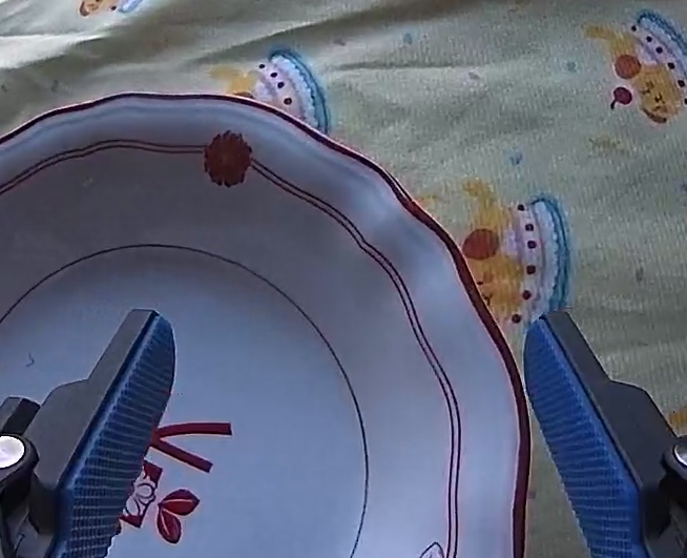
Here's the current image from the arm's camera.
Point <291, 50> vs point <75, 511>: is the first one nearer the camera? no
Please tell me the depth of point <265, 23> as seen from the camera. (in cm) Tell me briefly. Point <265, 23> appears at a camera distance of 19.1 centimetres.
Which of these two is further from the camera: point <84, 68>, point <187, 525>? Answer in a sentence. Comparing point <187, 525> and point <84, 68>, the more distant object is point <84, 68>.
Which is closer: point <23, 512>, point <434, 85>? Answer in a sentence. When point <23, 512> and point <434, 85> are compared by distance to the camera, the closer is point <23, 512>.
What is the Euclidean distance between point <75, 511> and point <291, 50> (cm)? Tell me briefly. Going straight from point <75, 511> to point <291, 50> covers 15.0 centimetres.
